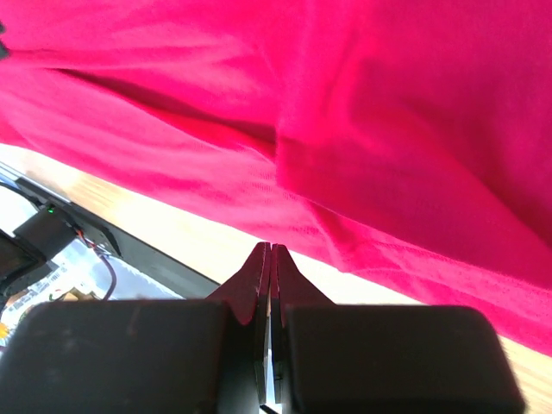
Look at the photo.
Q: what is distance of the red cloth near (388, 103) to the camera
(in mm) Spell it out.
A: One hundred twenty-one millimetres
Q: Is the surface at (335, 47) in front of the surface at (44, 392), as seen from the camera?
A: No
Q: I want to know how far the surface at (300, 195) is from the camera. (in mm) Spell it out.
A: One hundred fifty-nine millimetres
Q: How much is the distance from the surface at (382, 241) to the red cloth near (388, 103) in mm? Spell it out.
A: Seventy-six millimetres
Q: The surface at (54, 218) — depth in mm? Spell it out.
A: Four hundred seventy-four millimetres
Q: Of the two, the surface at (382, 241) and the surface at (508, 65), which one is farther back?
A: The surface at (382, 241)
